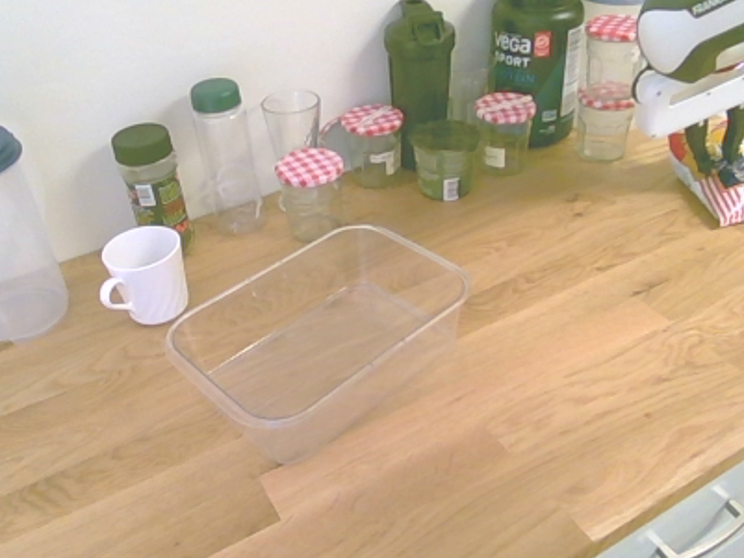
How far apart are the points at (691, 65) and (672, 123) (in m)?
0.197
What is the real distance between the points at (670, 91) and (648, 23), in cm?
16.5
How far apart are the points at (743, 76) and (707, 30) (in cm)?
25.3
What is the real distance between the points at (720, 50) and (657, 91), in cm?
19.3
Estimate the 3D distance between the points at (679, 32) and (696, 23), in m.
0.022
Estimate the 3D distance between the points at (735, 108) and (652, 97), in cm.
12.7
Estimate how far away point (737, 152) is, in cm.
92.1
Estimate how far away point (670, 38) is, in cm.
67.3
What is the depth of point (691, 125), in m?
0.879
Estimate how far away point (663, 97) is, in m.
0.836
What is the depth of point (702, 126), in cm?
88.4
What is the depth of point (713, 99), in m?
0.853
